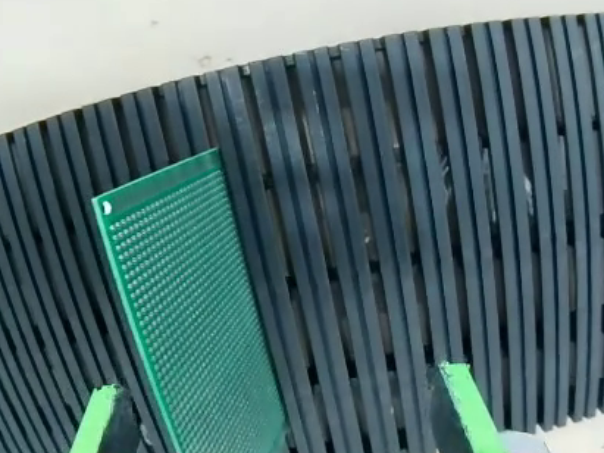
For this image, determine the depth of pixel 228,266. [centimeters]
about 18.4 cm

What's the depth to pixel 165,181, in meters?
about 0.150 m

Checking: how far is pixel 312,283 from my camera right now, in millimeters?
about 200 mm

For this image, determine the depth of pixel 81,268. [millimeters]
about 200 mm

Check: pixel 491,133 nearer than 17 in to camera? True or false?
true

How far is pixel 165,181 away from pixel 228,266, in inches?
about 1.8 in

